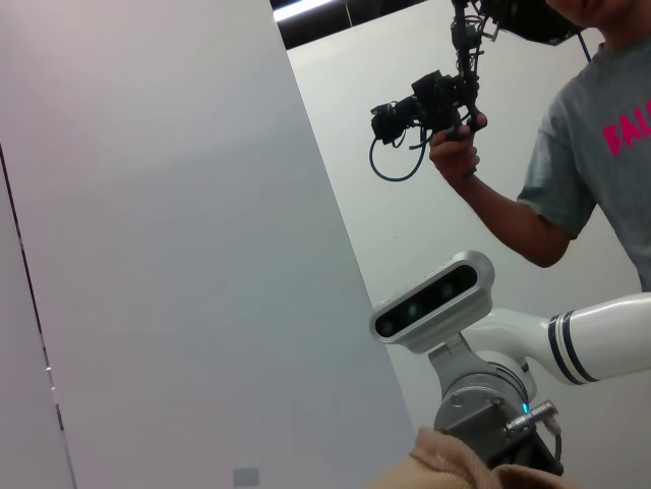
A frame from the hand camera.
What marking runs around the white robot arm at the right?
Dark stripes
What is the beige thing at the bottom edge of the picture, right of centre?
A piece of fabric
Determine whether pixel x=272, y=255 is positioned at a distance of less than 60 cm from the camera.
no
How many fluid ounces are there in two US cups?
There are 16 fluid ounces in two US cups.
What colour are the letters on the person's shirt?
Pink
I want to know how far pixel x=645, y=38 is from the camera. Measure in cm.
87.0
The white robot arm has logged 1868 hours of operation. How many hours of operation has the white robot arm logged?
It has logged 1868 hours of operation.
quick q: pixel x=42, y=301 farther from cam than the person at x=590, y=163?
no
